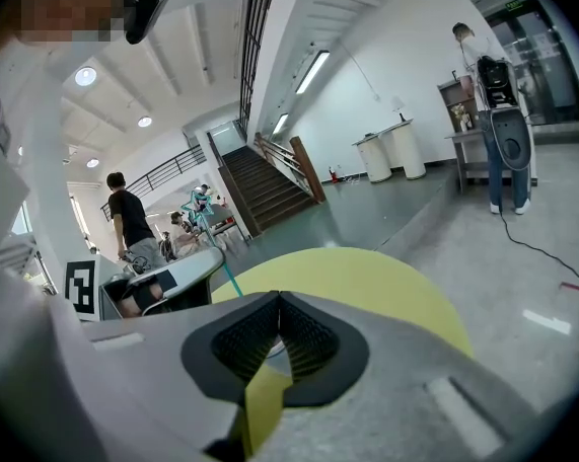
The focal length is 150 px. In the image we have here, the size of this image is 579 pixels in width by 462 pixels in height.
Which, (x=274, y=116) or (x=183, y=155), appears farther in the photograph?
(x=183, y=155)

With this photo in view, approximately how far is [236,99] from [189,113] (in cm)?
219.3

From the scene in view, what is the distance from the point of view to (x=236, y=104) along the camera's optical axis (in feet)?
17.617

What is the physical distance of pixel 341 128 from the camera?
275.0 centimetres

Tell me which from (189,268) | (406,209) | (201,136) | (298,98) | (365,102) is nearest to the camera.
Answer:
(189,268)

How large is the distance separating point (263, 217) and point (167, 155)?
5797mm

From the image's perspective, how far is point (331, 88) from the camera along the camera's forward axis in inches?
88.61

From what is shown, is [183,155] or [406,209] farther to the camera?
[183,155]

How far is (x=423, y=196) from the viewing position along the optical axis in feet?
3.947

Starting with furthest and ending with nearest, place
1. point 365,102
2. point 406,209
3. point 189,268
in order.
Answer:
point 365,102 > point 406,209 > point 189,268

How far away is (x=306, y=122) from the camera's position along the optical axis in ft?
11.567

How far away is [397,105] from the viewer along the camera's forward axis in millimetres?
1390

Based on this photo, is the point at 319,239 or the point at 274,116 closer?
the point at 319,239

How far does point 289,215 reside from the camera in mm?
2767

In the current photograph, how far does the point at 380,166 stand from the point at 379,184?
1.015 ft

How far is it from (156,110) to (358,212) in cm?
834.4

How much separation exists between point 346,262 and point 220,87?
8235 mm

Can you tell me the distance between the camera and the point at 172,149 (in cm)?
490.3

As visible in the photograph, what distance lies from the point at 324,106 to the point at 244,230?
10.264 ft

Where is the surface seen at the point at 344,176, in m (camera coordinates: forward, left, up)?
(3.618, -1.400, 1.355)

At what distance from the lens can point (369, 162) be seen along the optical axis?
7.163ft

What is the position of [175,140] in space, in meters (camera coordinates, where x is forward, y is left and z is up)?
(4.845, 4.805, 3.759)

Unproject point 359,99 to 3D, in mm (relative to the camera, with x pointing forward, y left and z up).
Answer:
(1968, -1243, 2224)
